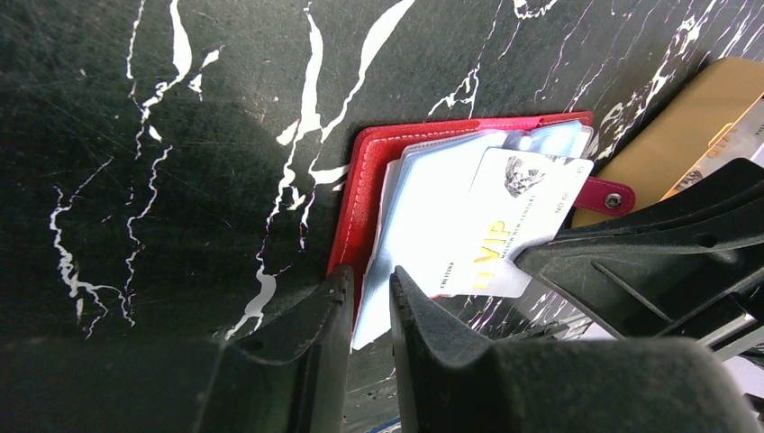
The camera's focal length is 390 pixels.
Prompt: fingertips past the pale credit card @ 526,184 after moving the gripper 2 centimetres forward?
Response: no

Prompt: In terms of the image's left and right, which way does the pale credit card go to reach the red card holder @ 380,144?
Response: left

